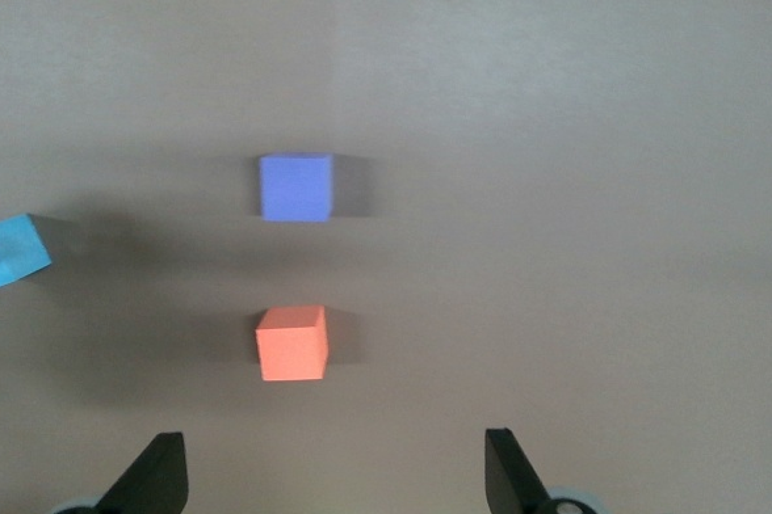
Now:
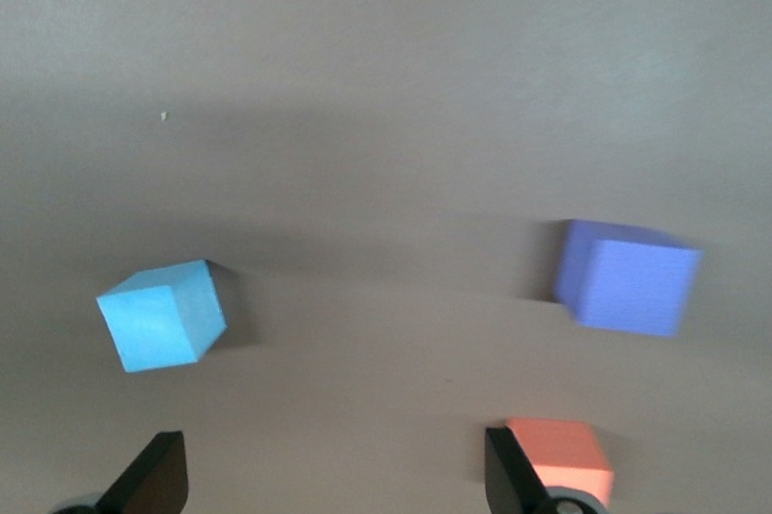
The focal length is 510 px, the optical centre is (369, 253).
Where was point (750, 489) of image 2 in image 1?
[453, 342]
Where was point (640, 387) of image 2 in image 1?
[354, 273]
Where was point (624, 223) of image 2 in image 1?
[309, 152]
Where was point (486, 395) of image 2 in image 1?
[249, 293]
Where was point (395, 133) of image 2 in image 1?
[139, 106]
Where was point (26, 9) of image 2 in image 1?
out of view
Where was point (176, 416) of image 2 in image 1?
[32, 339]
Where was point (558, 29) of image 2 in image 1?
[229, 22]
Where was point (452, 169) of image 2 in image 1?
[183, 128]
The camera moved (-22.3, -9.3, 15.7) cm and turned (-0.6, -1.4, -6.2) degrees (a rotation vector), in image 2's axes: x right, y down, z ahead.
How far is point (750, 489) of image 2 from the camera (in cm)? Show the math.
In image 1: (453, 342)
Lens distortion: small
Corrected for the turn = (453, 342) rotated by (0.6, 1.4, 6.2) degrees = (456, 346)
Shift in x = 456 - 750 = -294 px
Pixels from centre = 456 - 369 = 87 px
Depth = (focal length * move right - pixels from centre * move ahead) / shift = (510 * (-22.3) - 87 * 15.7) / (-294) = (-11373 - 1365.9) / (-294) = -12738.9 / (-294) = 43.3 cm
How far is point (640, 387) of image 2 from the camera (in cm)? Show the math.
In image 1: (354, 273)
Lens distortion: small
Corrected for the turn = (354, 273) rotated by (0.6, 1.4, 6.2) degrees = (365, 267)
Shift in x = 365 - 640 = -275 px
Pixels from centre = 365 - 369 = -4 px
Depth = (focal length * move right - pixels from centre * move ahead) / shift = (510 * (-22.3) - (-4) * 15.7) / (-275) = (-11373 - (-62.8)) / (-275) = -11310.2 / (-275) = 41.1 cm
